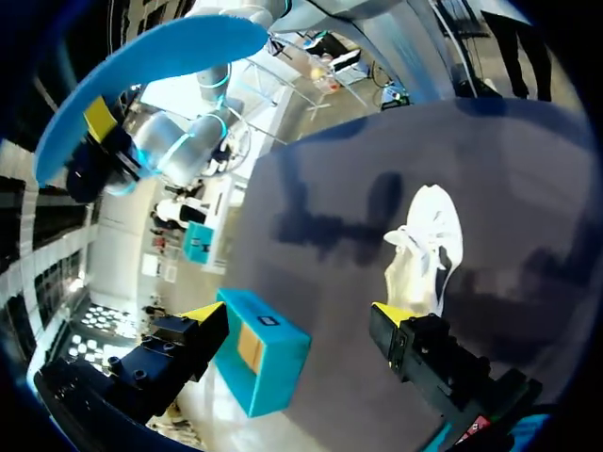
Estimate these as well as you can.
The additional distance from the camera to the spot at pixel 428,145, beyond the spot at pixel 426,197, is 0.06m.
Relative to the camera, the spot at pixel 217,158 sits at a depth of 3.37m.
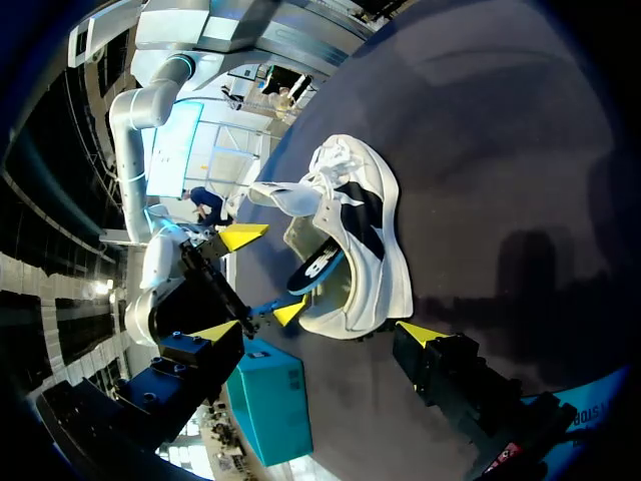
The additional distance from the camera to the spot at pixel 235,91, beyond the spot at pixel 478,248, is 2.10m.
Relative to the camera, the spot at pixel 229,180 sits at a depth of 4.16m.
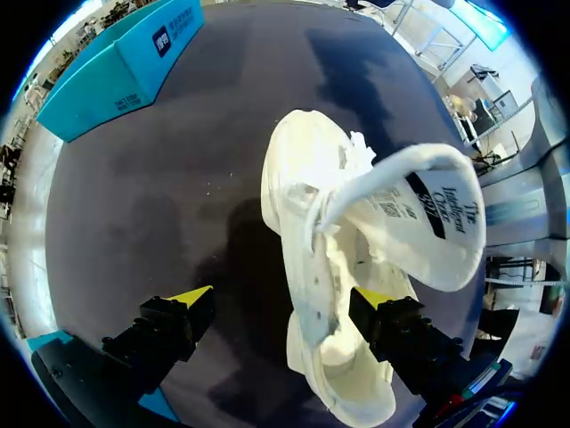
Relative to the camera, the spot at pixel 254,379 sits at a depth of 0.16m.
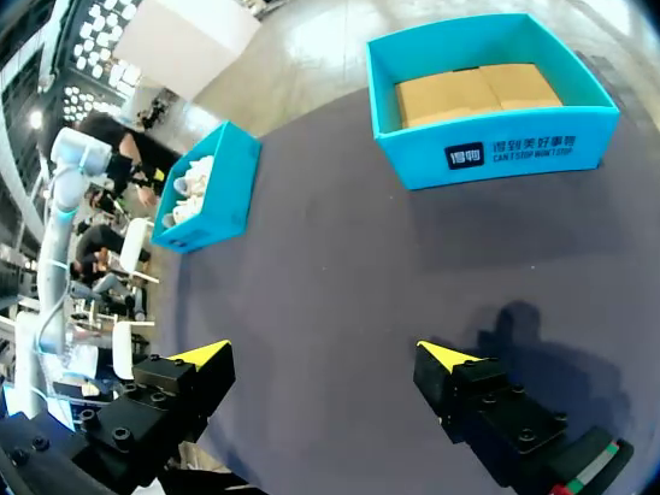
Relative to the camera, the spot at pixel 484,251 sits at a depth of 0.32m.
